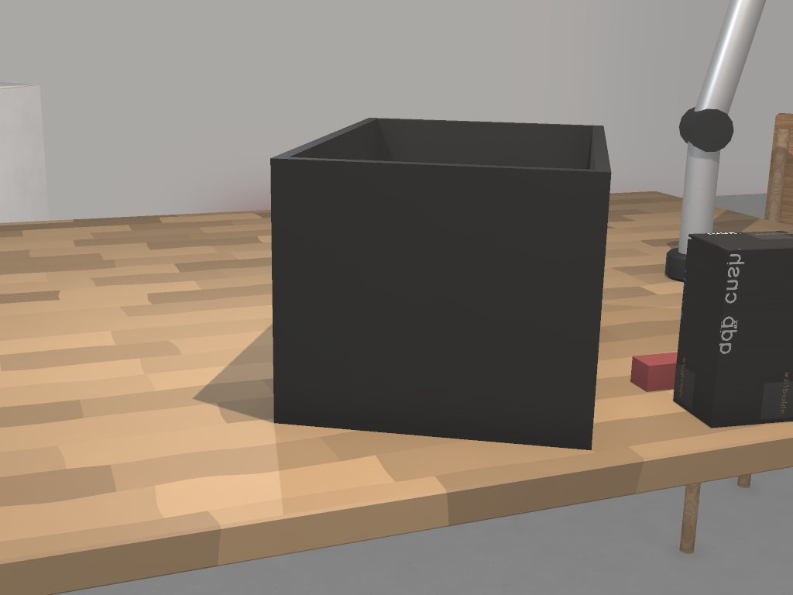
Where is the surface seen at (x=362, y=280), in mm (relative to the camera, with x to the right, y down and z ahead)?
(-27, -13, 811)

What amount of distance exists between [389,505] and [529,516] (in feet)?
5.09

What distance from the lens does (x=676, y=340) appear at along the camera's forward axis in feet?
3.62

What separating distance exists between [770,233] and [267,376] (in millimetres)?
471

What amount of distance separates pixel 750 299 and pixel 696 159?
1.737 feet

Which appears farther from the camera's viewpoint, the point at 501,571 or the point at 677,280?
the point at 501,571

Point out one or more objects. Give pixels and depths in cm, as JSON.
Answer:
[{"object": "box", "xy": [736, 329], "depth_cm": 84.3}]

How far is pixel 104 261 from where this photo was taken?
4.645 feet

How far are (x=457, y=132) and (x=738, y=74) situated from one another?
0.41 meters

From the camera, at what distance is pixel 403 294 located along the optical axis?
2.651ft

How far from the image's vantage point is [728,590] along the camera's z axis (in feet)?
6.35

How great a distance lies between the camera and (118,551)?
25.89 inches

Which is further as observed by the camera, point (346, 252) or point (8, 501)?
point (346, 252)

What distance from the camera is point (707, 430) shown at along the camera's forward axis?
85.8 centimetres

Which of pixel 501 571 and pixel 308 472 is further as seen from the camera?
pixel 501 571

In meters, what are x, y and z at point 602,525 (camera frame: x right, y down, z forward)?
(0.435, 0.483, 2.179)

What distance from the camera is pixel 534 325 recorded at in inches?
31.31

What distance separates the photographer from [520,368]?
806mm
